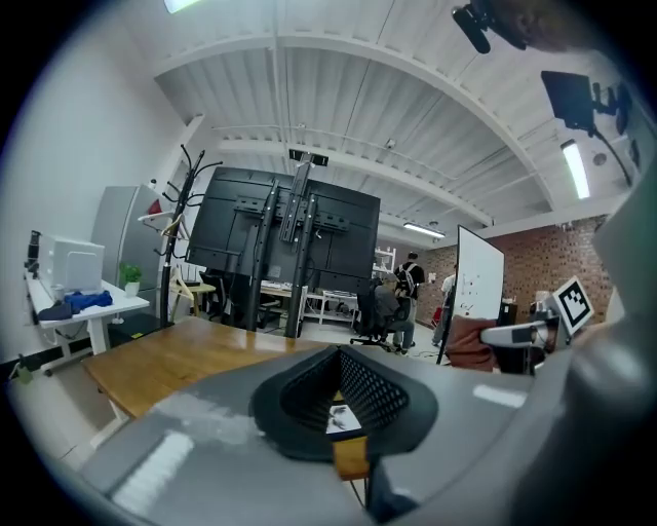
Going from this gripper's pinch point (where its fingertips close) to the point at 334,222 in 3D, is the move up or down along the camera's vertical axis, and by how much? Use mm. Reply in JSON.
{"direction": "up", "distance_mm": 301}

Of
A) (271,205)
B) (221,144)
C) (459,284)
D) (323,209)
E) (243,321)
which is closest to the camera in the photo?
(271,205)

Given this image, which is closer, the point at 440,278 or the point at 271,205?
the point at 271,205

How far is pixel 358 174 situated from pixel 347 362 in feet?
9.024

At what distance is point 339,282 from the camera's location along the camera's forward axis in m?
0.876

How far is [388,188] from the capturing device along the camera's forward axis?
98.50 inches

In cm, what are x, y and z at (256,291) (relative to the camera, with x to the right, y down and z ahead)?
(-36.2, 11.4, 70.0)

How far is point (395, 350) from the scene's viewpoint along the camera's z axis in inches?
84.70

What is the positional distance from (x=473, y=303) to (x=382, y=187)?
2283 millimetres

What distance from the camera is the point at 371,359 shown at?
0.287ft

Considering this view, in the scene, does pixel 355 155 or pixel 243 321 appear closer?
pixel 243 321

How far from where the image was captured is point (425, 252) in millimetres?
3996

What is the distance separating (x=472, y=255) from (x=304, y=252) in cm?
150.5

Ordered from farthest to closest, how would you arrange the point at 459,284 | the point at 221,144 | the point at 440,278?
1. the point at 440,278
2. the point at 221,144
3. the point at 459,284

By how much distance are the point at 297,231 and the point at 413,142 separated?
1864 mm

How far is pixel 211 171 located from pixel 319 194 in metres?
2.312

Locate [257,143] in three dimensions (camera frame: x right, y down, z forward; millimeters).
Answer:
(-1063, -1788, 1750)

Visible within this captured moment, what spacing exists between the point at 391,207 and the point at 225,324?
3.472m

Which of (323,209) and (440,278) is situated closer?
(323,209)

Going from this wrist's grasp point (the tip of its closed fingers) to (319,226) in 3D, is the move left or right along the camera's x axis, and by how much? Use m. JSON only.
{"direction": "left", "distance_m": 0.070}

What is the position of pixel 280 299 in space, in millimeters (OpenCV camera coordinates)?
(-1074, 679, 3178)

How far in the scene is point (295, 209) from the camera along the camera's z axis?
0.791m

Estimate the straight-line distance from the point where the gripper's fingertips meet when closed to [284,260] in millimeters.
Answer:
765

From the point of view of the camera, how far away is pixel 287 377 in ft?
0.203

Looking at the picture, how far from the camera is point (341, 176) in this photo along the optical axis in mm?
2425

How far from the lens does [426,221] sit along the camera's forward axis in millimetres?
3262

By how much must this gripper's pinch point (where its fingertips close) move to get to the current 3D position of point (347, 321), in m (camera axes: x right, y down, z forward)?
(0.326, 1.049, 2.984)
